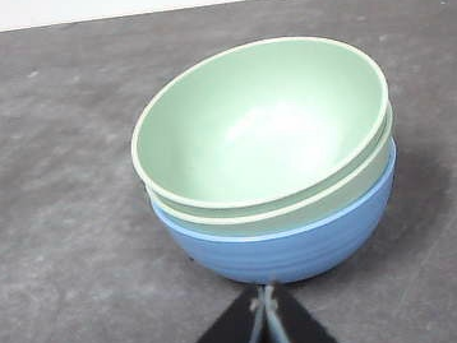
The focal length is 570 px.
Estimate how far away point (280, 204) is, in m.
0.257
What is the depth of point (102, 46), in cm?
75.2
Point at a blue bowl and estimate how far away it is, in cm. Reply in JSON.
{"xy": [296, 254], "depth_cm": 27.4}
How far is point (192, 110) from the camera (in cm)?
35.5
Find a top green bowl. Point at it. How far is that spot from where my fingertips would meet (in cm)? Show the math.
Where the fingertips would meet: at (265, 296), depth ≈ 13.4 cm
Top green bowl: at (259, 126), depth ≈ 37.0 cm
Ahead = object depth − fingertip depth = 37.0 − 13.4 = 23.6 cm
Right of the fingertips ≈ -0.4 cm
Down from the fingertips ≈ -6.4 cm
Total distance = √(ahead² + right² + down²) = √(23.6² + (-0.4)² + (-6.4)²) = 24.5 cm
